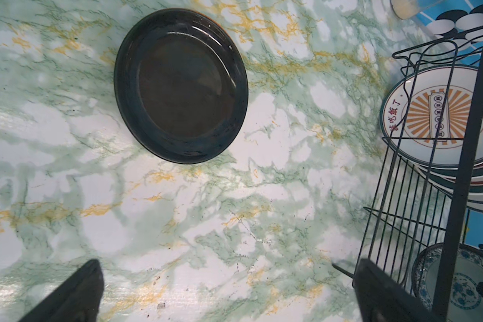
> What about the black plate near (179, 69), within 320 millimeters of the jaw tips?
yes
